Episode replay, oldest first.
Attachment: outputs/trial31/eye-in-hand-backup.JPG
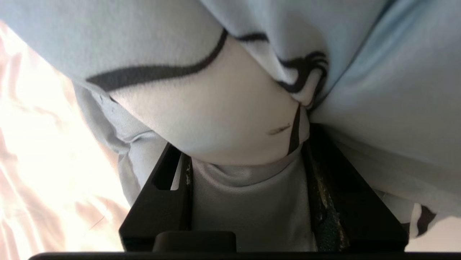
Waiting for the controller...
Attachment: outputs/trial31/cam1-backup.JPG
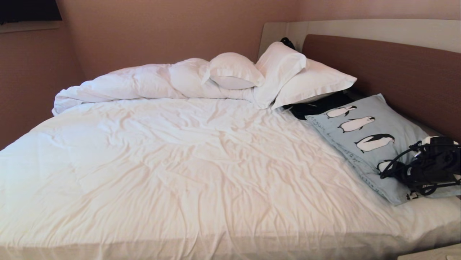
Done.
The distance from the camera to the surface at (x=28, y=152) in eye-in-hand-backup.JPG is 0.221 metres.
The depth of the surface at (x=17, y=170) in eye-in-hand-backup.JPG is 0.231 metres.
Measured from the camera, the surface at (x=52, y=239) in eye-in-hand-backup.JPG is 0.229 metres away.
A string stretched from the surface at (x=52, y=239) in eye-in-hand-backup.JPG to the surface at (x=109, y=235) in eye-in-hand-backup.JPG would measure 0.072 metres.
